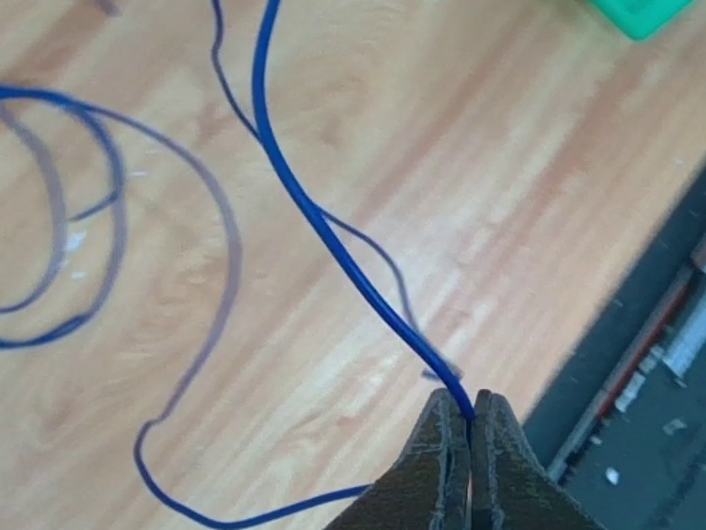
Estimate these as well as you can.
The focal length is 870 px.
[INFO] the spot at x=99, y=55-the spot at x=689, y=290 closer to camera: The spot at x=99, y=55.
[INFO] the spot at x=681, y=294 z-depth: 46 cm.
[INFO] Euclidean distance the spot at x=287, y=477 to the spot at x=611, y=447: 17 cm.
[INFO] depth to the spot at x=287, y=477: 40 cm.
